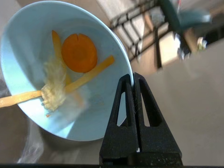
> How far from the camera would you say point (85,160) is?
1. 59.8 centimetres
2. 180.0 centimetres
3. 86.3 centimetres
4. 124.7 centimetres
1
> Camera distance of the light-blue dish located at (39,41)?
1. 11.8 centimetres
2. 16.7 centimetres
2
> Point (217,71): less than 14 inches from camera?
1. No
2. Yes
1
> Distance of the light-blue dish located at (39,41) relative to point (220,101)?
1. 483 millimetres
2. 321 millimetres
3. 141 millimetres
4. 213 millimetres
1
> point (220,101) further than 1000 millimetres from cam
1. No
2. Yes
1
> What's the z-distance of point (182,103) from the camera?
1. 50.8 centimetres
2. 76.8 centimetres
1
